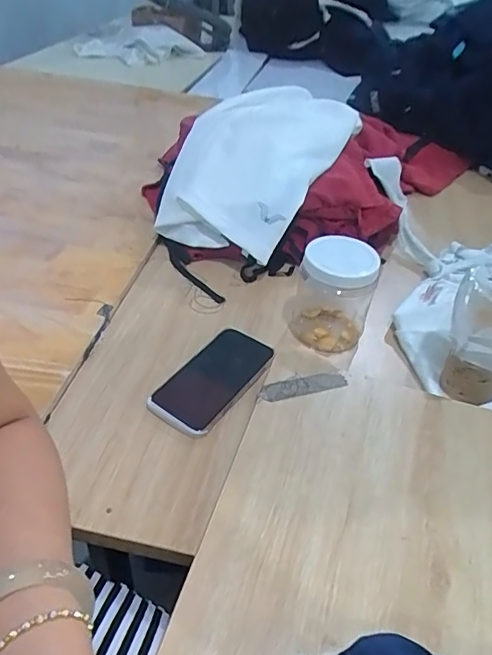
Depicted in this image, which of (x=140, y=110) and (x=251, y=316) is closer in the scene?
(x=251, y=316)

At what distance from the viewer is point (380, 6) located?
150.8 centimetres

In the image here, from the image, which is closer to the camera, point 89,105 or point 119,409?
point 119,409

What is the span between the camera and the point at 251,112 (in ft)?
2.584

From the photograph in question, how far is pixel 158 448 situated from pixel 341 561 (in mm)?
216

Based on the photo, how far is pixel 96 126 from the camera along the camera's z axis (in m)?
1.121

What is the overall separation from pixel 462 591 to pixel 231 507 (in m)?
0.195

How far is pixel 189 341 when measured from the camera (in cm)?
64.3

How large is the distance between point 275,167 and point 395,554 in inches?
20.64

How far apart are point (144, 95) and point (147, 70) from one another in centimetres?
20.6

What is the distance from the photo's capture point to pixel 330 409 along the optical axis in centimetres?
53.1

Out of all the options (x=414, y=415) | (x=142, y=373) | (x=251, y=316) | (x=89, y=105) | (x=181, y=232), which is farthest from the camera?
(x=89, y=105)

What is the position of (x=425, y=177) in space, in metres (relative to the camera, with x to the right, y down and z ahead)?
(0.396, -0.332, 1.112)

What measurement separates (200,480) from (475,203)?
86.7 centimetres

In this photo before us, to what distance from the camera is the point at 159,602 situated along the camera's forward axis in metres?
0.478

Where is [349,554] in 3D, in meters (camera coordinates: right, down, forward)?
(0.085, 0.187, 0.416)

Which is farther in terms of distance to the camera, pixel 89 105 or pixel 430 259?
pixel 89 105

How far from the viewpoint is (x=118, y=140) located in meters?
1.061

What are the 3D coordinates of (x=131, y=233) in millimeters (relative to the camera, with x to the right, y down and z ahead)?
(-181, -149, 800)

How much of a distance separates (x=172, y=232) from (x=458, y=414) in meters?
0.475

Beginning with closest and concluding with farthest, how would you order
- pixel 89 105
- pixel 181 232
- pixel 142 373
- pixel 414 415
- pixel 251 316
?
pixel 414 415, pixel 142 373, pixel 251 316, pixel 181 232, pixel 89 105

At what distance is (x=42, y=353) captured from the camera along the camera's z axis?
0.600 metres

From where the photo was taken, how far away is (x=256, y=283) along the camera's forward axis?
2.491 feet
